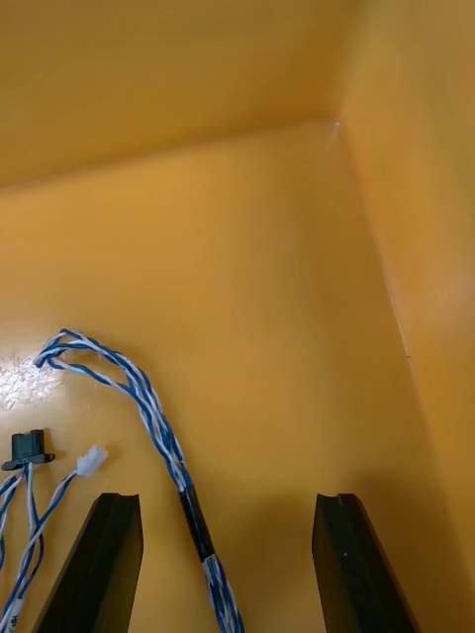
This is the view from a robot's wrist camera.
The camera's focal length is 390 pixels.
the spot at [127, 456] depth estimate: 12 cm.
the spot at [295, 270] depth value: 13 cm.
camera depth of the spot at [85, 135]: 12 cm.
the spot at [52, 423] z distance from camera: 12 cm.
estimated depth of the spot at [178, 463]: 12 cm.
